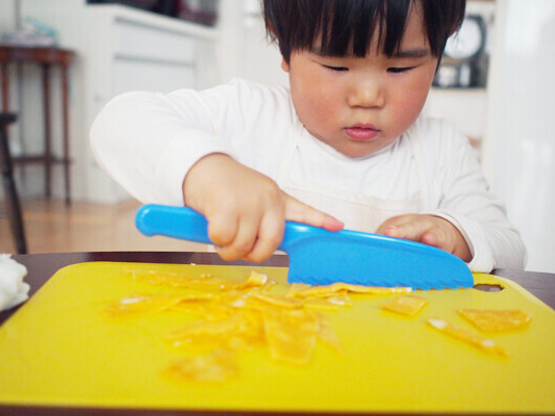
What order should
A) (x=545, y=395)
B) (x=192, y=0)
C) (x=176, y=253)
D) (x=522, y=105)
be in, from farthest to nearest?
(x=192, y=0) → (x=522, y=105) → (x=176, y=253) → (x=545, y=395)

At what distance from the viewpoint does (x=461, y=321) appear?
53 centimetres

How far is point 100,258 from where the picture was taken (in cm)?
67

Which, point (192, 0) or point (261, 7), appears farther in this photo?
point (192, 0)

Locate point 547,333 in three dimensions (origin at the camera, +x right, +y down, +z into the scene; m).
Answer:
(0.25, 0.12, 0.51)

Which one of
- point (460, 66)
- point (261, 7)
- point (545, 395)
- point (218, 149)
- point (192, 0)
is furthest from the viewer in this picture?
point (192, 0)

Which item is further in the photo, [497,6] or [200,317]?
[497,6]

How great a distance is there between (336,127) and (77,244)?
64.7 inches

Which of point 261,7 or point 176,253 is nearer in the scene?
point 176,253

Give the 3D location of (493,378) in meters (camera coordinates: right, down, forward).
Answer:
(0.16, 0.13, 0.41)

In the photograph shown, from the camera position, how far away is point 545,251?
1653 mm

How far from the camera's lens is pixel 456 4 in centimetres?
76

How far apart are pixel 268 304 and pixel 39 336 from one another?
0.65 feet

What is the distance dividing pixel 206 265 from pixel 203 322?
8.6 inches

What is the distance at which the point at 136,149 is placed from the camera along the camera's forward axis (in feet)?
2.28

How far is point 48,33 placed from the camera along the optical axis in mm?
3031

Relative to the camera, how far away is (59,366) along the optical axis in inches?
15.3

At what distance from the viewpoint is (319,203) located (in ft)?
3.06

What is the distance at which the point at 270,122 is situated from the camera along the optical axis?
99 centimetres

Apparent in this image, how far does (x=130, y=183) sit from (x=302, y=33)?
0.31m

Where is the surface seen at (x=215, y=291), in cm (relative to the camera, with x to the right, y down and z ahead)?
(-7, 9, 57)

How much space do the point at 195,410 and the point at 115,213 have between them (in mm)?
2674

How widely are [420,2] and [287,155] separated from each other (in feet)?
1.17
